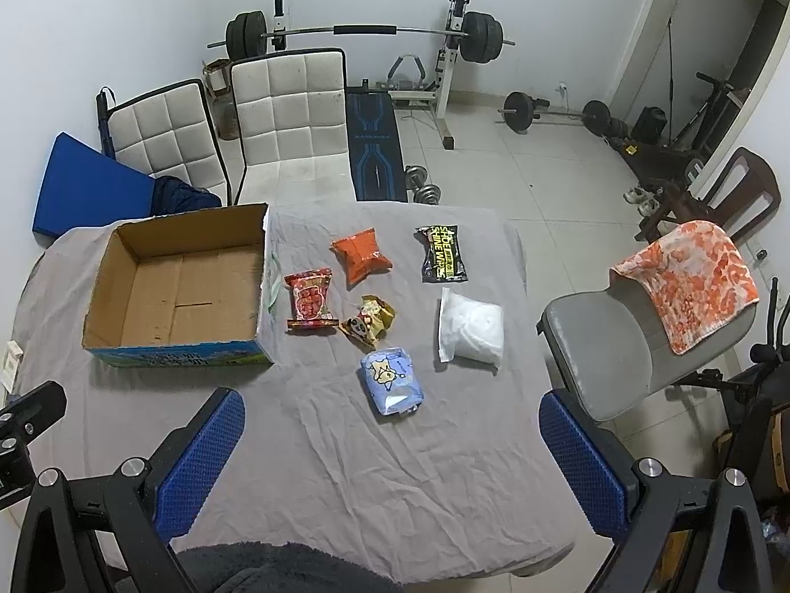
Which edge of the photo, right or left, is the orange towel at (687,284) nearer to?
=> Right
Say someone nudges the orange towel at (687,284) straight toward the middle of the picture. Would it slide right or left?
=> Left
